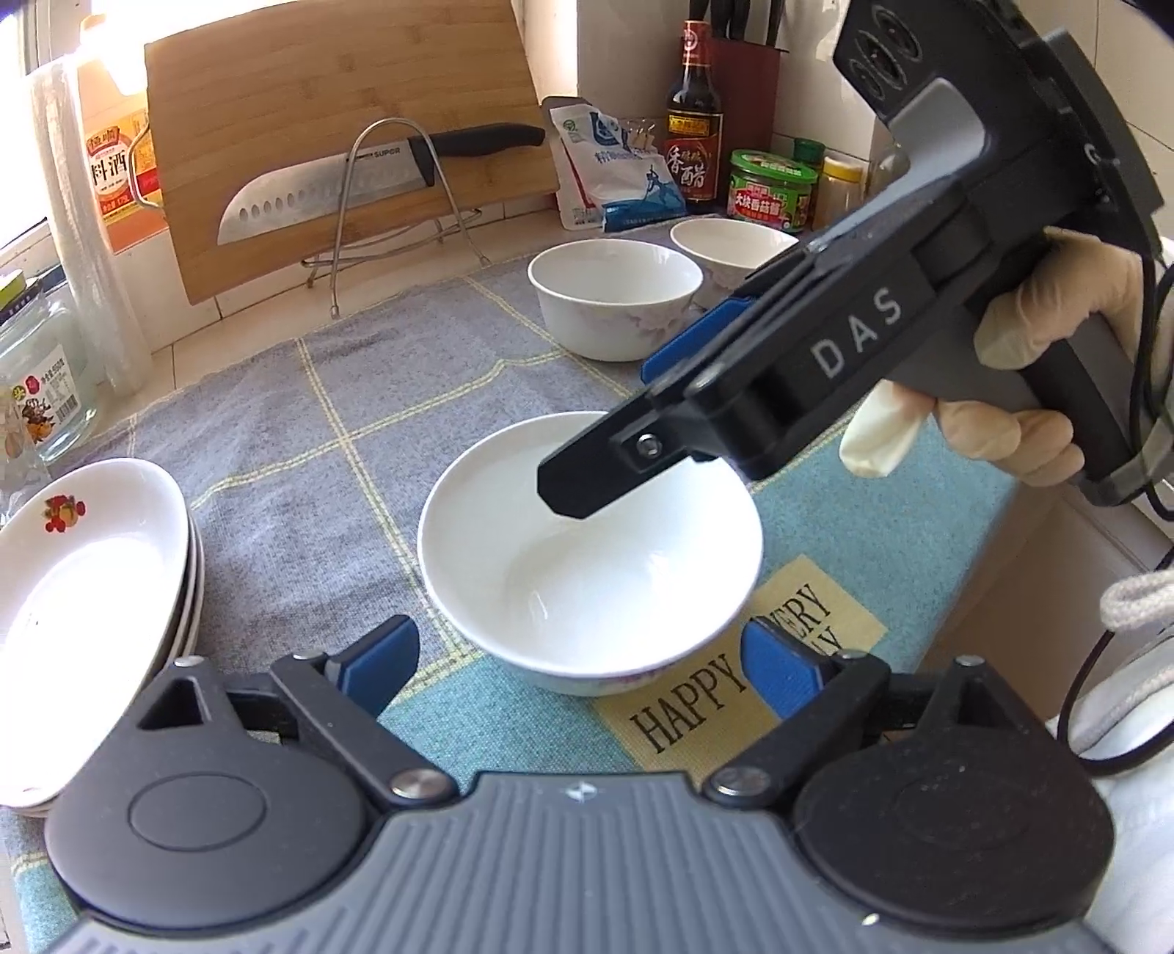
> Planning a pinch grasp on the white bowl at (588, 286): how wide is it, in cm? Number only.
8.7
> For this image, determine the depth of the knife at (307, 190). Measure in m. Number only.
0.342
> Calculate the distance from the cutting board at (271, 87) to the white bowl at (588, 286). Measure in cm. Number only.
32.2
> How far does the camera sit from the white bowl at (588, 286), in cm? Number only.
36.4
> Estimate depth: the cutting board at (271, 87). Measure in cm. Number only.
29.6
